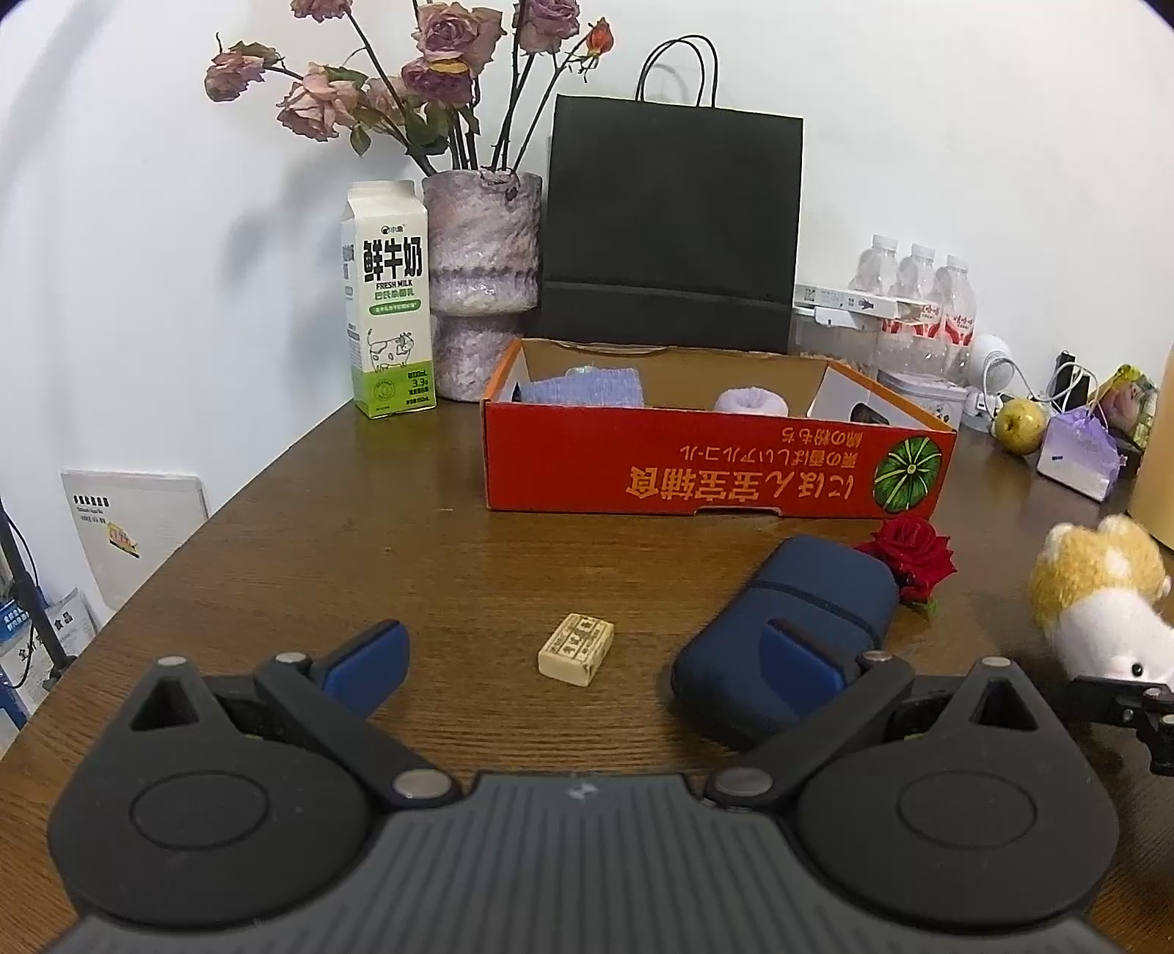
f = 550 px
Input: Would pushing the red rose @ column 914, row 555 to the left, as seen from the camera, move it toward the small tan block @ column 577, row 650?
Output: yes
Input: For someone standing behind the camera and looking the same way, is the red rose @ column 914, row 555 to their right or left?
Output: right
